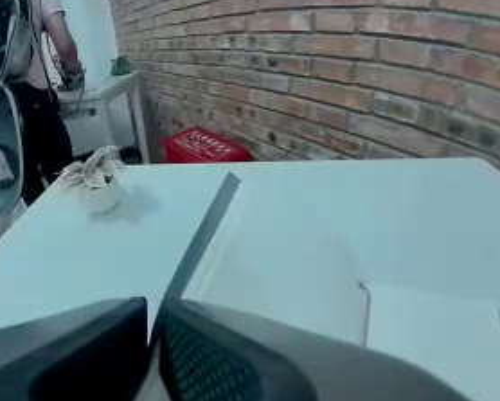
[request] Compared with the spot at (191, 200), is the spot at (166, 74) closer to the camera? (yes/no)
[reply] no
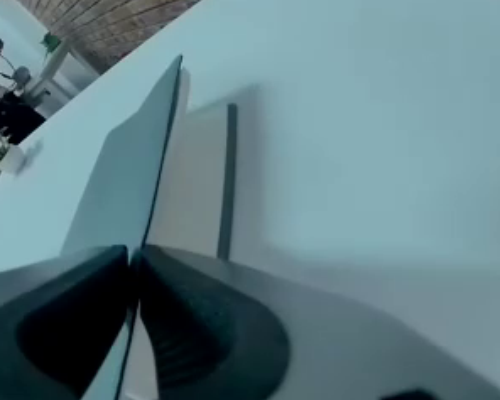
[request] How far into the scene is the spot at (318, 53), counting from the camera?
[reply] 19.2 cm
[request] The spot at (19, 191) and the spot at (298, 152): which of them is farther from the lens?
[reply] the spot at (19, 191)
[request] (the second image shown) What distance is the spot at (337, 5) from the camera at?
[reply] 20.5 cm
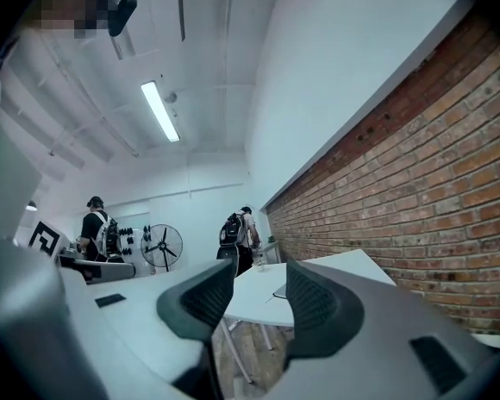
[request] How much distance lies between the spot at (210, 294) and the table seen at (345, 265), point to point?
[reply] 71.7 cm
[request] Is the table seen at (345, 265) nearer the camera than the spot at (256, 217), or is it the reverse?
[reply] the table seen at (345, 265)
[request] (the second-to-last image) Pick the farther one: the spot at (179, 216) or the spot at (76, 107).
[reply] the spot at (76, 107)
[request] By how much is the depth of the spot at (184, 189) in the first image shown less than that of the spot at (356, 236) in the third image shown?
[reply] 28.1 cm
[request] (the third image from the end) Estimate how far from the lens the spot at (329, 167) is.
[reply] 44.4 cm
